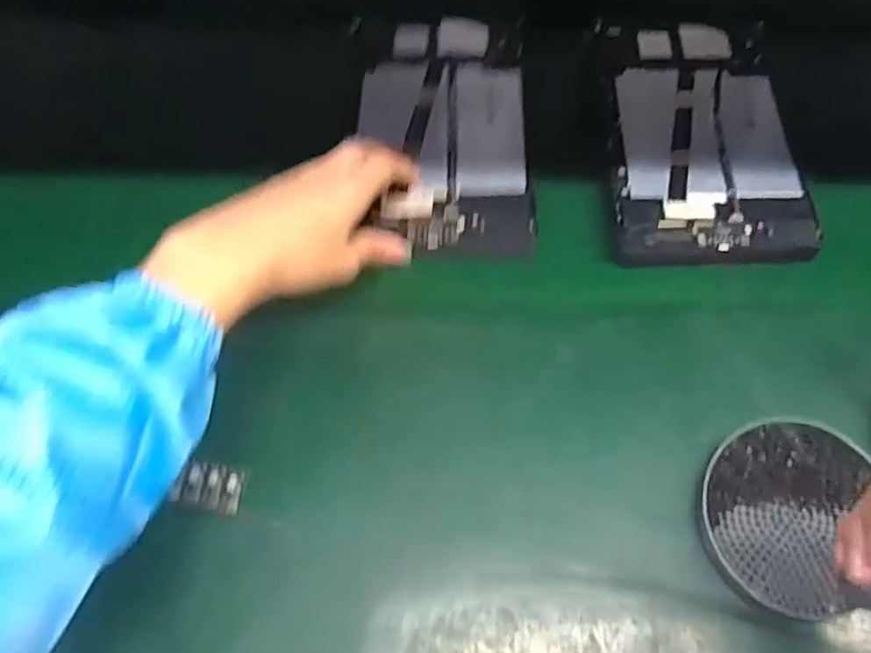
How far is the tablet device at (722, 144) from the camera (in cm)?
55.8
